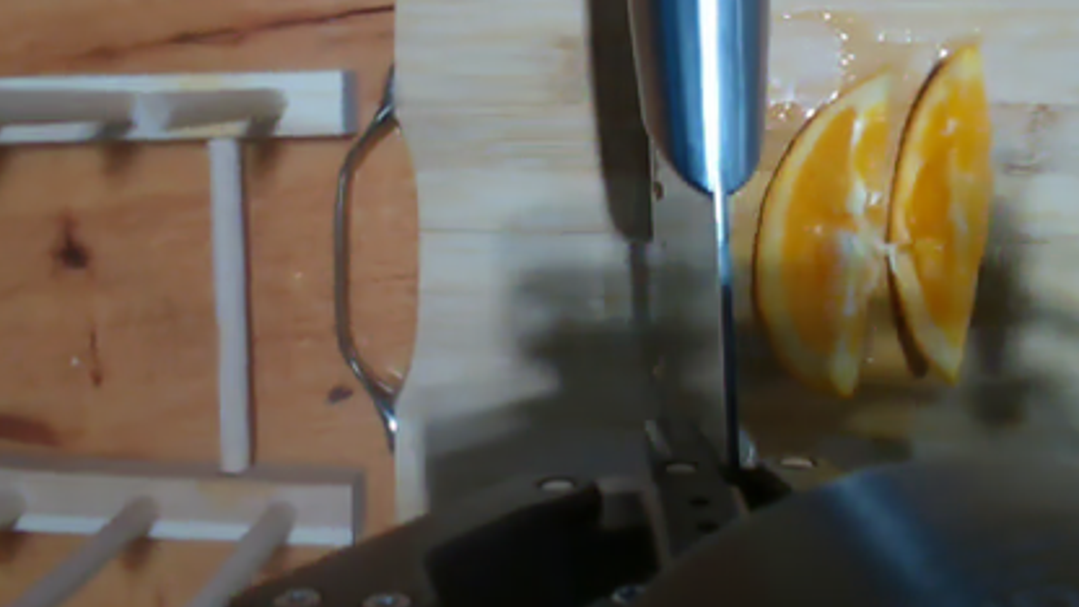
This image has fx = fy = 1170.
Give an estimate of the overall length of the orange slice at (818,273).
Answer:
My estimate is 7.6 cm.
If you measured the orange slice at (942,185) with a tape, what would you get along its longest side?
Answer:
It comes to about 8.2 cm.
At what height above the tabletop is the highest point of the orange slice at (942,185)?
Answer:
It reaches 4.4 cm.
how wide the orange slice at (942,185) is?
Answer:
Best guess: 2.5 cm.
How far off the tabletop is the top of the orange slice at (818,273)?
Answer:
Its top is 3.9 cm up.
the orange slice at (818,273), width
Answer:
Just about 3.2 cm.
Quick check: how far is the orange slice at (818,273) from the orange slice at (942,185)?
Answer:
Straight line: 3.9 cm.
